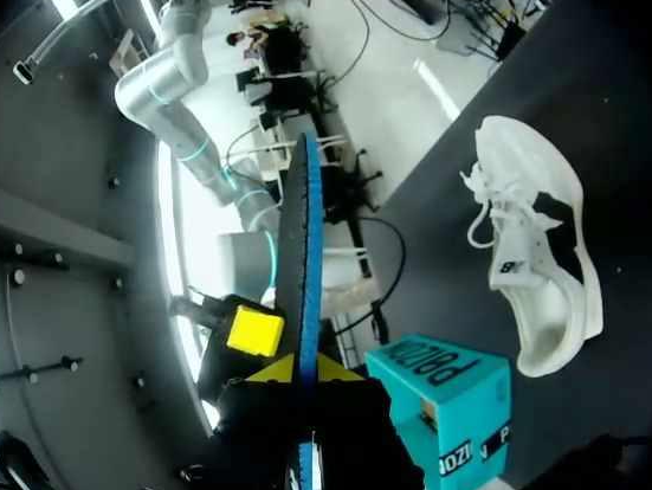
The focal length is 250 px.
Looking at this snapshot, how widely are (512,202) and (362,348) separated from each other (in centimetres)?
321.3

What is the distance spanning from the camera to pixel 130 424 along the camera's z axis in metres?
1.63

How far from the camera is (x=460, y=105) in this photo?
1.08 metres

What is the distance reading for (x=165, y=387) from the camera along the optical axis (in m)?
2.34

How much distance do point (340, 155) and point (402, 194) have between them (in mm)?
2925

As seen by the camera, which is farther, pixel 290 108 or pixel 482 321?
pixel 290 108

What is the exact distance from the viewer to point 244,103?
3555 mm

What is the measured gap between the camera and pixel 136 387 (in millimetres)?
2037

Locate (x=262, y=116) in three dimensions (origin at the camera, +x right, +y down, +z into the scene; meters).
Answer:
(-0.876, -1.857, 3.165)

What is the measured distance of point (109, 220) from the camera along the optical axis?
2398 mm

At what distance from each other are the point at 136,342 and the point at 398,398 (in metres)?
3.25

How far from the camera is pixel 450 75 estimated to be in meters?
1.05

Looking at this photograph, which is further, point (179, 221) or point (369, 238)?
point (179, 221)

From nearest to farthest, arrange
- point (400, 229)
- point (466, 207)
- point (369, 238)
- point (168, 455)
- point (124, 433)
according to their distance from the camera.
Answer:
point (466, 207)
point (400, 229)
point (369, 238)
point (124, 433)
point (168, 455)

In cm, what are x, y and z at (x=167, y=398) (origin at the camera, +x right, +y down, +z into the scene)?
(-203.7, 197.5, 230.4)

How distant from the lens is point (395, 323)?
0.80 m

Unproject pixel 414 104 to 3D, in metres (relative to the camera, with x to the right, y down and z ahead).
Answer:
(0.636, -0.989, 1.482)

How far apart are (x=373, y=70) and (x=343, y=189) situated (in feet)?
3.94

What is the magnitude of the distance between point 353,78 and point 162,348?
3.85m

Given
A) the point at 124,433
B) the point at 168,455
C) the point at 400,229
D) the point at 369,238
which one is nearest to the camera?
the point at 400,229

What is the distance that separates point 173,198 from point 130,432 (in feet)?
10.71

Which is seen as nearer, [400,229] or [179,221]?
[400,229]

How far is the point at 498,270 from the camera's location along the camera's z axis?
18.5cm
